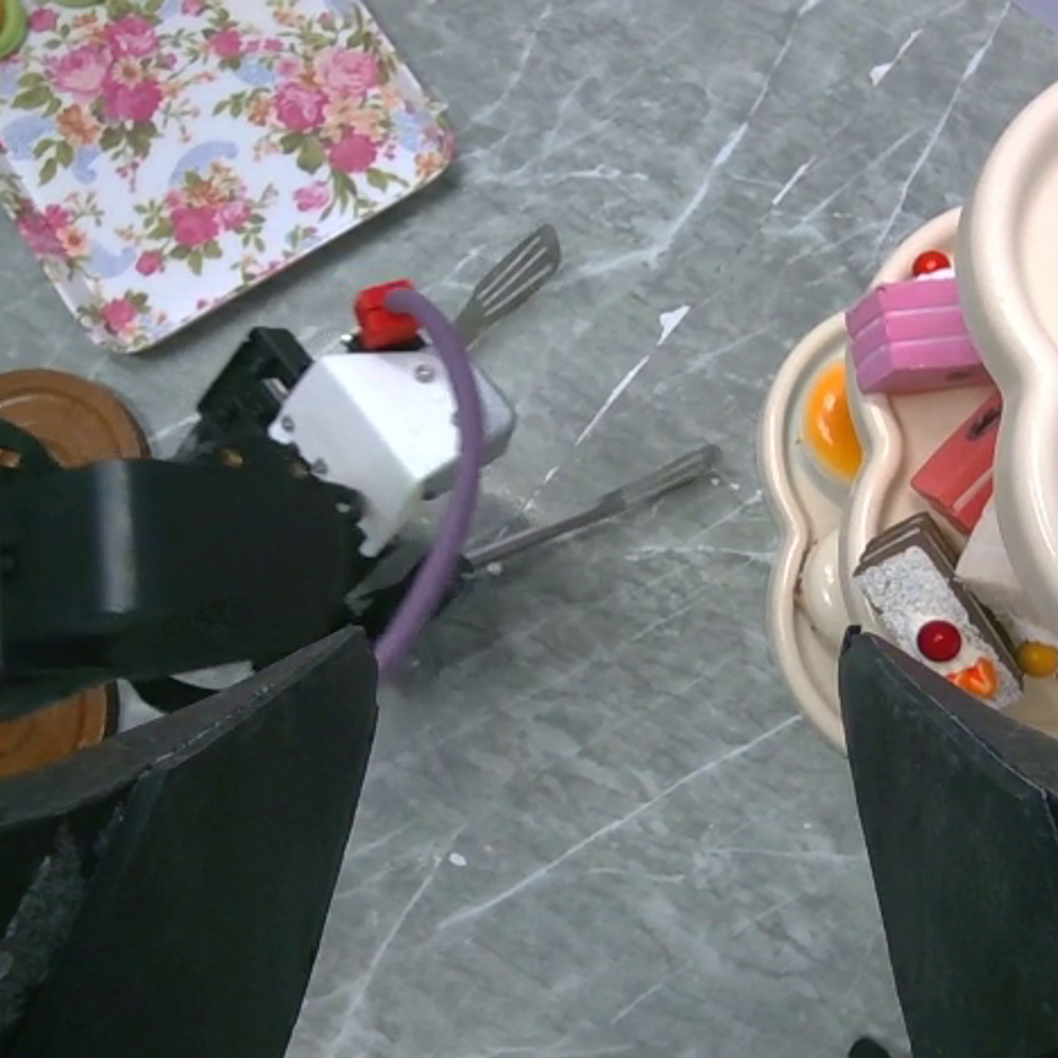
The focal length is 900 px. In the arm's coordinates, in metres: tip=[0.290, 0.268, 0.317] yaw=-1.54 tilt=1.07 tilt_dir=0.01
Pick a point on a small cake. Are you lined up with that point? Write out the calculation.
Small cake: at (909, 345)
Spot straight below the gripper: (607, 692)
Error right in the image: about 0.103 m
Error up in the image: about 0.114 m
Image right, in the arm's axes = (cos(yaw), sin(yaw)) = (cos(-1.54), sin(-1.54)) = (0.031, -1.000)
Image up, in the arm's axes = (-sin(yaw), cos(yaw)) = (1.000, 0.031)
Move = error right * image right + error up * image up = 0.103 * (0.031, -1.000) + 0.114 * (1.000, 0.031) = (0.117, -0.099) m
New position = tip + move = (0.290, 0.268) + (0.117, -0.099) = (0.407, 0.169) m
Distance to move = sqrt(0.117^2 + (-0.099)^2) = 0.153 m
Lined up (within 0.02 m)? 0.153 >= 0.02, so no
